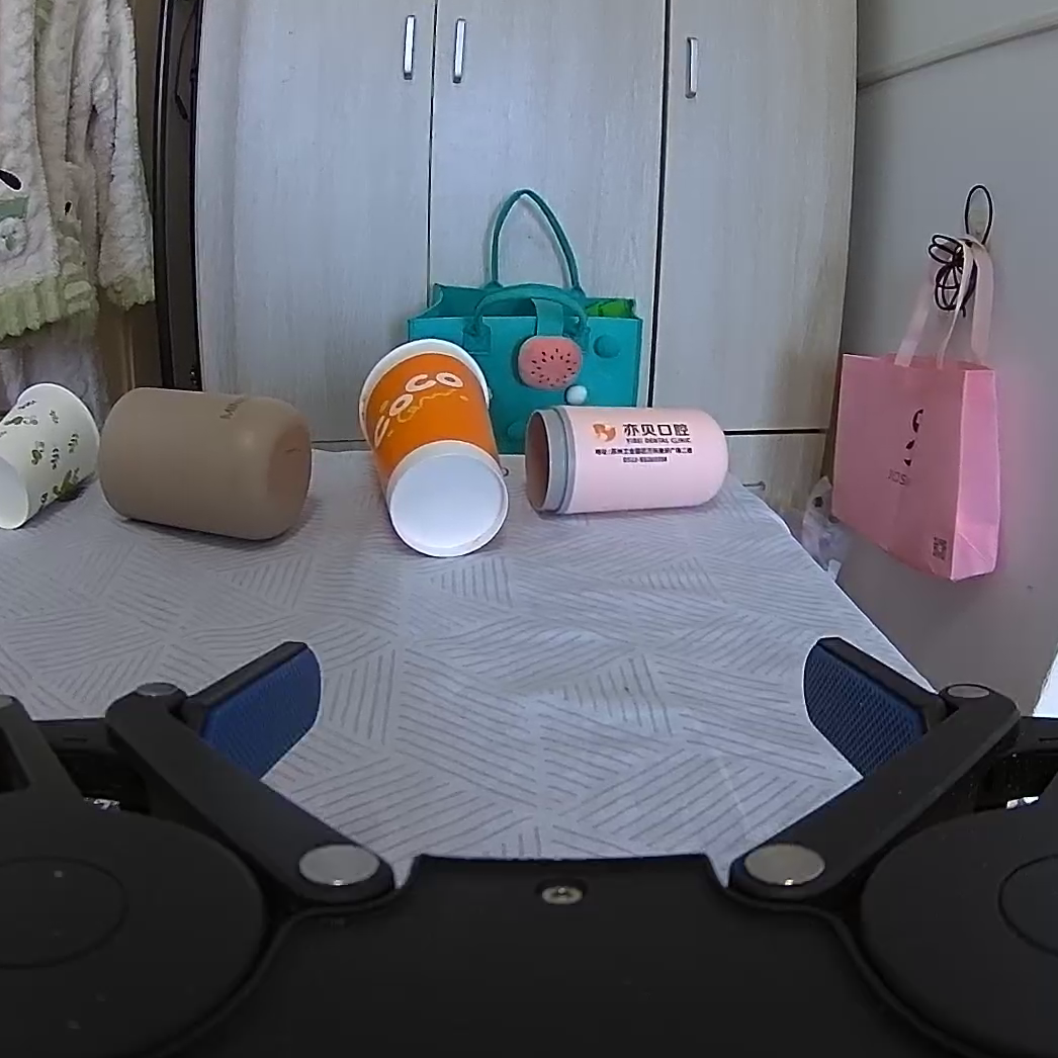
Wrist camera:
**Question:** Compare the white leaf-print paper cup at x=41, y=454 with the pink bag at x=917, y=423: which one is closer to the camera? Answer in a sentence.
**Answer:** Weighing the white leaf-print paper cup at x=41, y=454 against the pink bag at x=917, y=423 for camera distance, the nearer is the white leaf-print paper cup.

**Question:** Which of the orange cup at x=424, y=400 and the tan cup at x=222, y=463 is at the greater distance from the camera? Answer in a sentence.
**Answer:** Of the two, the orange cup at x=424, y=400 and the tan cup at x=222, y=463, the farther is the orange cup.

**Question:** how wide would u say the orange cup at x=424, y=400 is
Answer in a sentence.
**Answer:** From the image, the width of the orange cup at x=424, y=400 is estimated at 2.6 inches.

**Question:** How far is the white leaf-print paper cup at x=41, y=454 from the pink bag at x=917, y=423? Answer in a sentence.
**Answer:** From the white leaf-print paper cup at x=41, y=454 to the pink bag at x=917, y=423 it is 37.8 inches.

